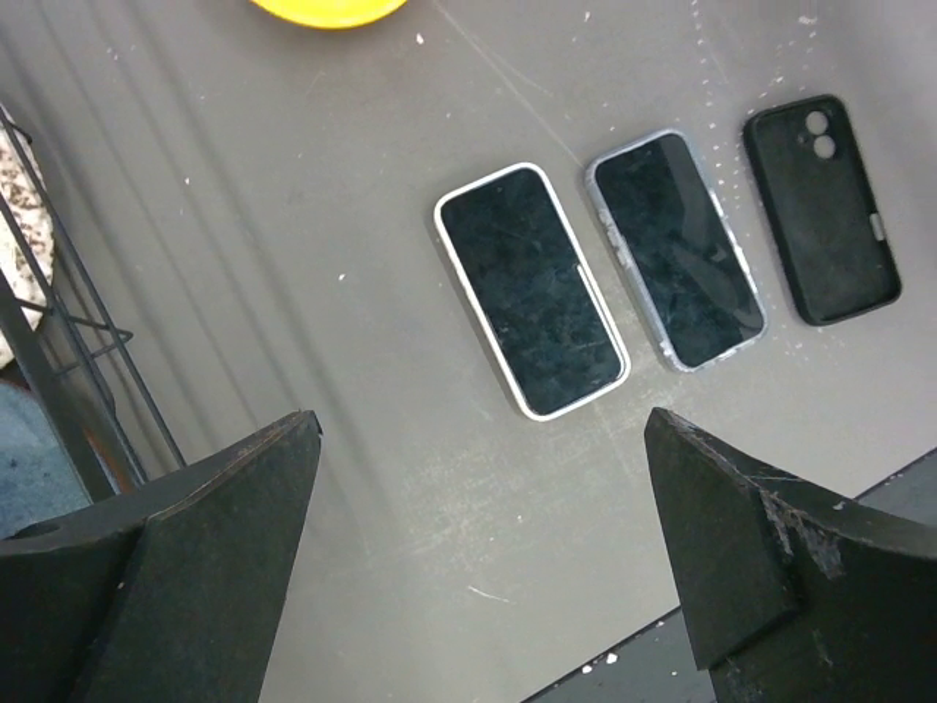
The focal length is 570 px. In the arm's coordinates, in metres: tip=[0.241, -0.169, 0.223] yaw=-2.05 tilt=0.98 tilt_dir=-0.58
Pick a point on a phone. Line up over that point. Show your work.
Phone: pixel (521, 270)
Spot straight below the gripper: (434, 417)
Offset right in the picture ~ 0.052 m
Offset up in the picture ~ 0.090 m
Picture right, in the arm's axes = (cos(yaw), sin(yaw)) = (cos(-2.05), sin(-2.05)) = (-0.461, -0.887)
Picture up, in the arm's axes = (-sin(yaw), cos(yaw)) = (0.887, -0.461)
Move = offset right * picture right + offset up * picture up = 0.052 * (-0.461, -0.887) + 0.090 * (0.887, -0.461) = (0.056, -0.088) m
Target = tip + move = (0.241, -0.169) + (0.056, -0.088) = (0.297, -0.257) m
Distance to move = sqrt(0.056**2 + (-0.088)**2) = 0.104 m
Lined up before the move (within 0.02 m)? 0.104 >= 0.02, so no
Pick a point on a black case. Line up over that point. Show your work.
Black case: pixel (822, 208)
Spot straight below the gripper: (434, 417)
Offset right in the picture ~ 0.266 m
Offset up in the picture ~ 0.141 m
Picture right, in the arm's axes = (cos(yaw), sin(yaw)) = (cos(-2.05), sin(-2.05)) = (-0.461, -0.887)
Picture up, in the arm's axes = (-sin(yaw), cos(yaw)) = (0.887, -0.461)
Move = offset right * picture right + offset up * picture up = 0.266 * (-0.461, -0.887) + 0.141 * (0.887, -0.461) = (0.002, -0.301) m
Target = tip + move = (0.241, -0.169) + (0.002, -0.301) = (0.243, -0.470) m
Distance to move = sqrt(0.002**2 + (-0.301)**2) = 0.301 m
Lined up before the move (within 0.02 m)? 0.301 >= 0.02, so no
